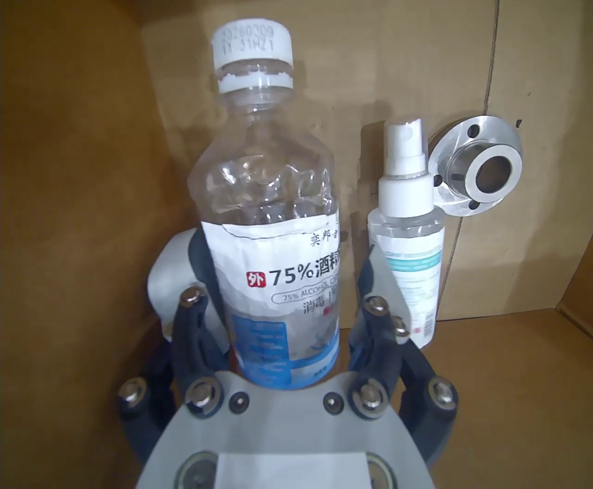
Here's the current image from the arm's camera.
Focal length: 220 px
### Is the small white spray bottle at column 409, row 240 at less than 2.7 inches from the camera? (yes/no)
no

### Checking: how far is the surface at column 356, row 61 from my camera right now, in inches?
Its depth is about 4.8 inches.

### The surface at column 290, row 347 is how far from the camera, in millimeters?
It's 106 millimeters away.

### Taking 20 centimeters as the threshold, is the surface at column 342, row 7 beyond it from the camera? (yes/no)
no

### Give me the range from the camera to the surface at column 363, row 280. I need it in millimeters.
107 millimeters.

